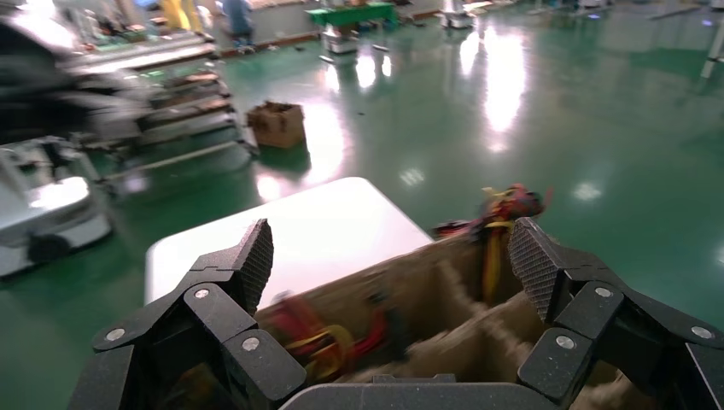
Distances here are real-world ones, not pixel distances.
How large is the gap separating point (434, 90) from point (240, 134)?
6.567 feet

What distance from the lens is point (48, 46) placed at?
241 millimetres

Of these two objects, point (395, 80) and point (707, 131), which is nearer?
point (707, 131)

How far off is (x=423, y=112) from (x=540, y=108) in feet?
3.318

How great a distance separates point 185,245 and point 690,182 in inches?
103.18

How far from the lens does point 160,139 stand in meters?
3.309

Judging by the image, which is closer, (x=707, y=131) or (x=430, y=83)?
(x=707, y=131)

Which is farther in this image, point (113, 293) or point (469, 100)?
point (469, 100)

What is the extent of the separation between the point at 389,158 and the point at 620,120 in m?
1.827

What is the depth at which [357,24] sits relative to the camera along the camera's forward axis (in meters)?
5.850

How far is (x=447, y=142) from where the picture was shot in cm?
282.9

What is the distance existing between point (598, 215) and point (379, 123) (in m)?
1.874

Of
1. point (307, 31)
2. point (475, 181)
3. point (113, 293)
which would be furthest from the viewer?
point (307, 31)

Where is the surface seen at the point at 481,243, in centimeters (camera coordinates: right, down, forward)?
(12.5, 3.7, 39.7)

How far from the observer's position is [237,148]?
3.118m

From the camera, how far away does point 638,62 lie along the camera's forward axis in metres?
3.960

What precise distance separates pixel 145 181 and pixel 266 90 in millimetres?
2077

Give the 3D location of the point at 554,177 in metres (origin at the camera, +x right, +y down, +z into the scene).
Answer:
(1.180, -0.195, 2.301)

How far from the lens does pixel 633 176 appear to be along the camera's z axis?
87.28 inches

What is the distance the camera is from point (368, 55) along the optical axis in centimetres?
533.6

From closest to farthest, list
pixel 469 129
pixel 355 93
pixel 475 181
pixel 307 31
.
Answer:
pixel 475 181 → pixel 469 129 → pixel 355 93 → pixel 307 31

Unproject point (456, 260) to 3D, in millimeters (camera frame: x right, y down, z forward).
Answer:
(98, 55, 399)

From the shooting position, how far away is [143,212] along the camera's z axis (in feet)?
7.906
